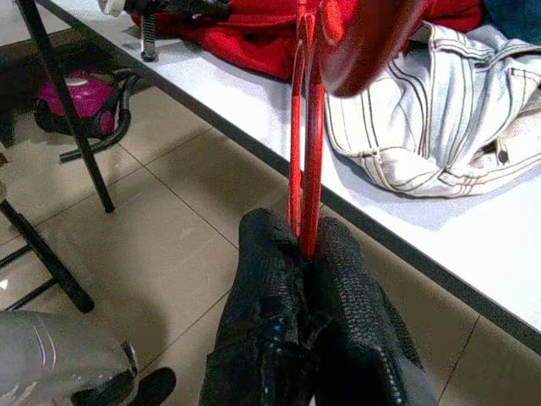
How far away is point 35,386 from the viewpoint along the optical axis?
0.317 meters

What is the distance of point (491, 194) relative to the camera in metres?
0.229

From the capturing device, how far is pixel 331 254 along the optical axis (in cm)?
7.2

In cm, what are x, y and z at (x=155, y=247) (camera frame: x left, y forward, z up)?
(32.5, 95.9, -12.8)

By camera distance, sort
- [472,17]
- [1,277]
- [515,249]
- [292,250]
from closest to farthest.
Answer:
[292,250] < [515,249] < [472,17] < [1,277]

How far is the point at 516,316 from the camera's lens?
18.0 cm

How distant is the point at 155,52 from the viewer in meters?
0.307

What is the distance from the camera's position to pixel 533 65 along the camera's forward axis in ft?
0.769

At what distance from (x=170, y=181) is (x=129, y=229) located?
0.204m

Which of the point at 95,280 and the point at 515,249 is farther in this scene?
the point at 95,280

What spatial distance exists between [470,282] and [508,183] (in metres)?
0.092

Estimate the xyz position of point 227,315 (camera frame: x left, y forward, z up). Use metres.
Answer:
(0.008, 0.062, -0.021)

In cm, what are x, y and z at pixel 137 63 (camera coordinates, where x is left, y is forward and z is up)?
(11.9, 30.2, 12.3)

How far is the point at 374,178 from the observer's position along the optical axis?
21.5 centimetres

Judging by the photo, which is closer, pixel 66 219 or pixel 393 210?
pixel 393 210

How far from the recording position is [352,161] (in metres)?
0.224

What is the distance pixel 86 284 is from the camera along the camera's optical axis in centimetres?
88.3

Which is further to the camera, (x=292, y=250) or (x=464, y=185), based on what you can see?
(x=464, y=185)

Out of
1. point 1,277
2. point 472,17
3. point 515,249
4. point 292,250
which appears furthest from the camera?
point 1,277

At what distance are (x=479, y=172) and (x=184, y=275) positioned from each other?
821 mm

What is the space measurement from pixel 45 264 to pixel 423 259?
0.945 m

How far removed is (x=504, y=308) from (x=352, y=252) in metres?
0.159

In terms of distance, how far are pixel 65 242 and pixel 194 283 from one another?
0.391 meters
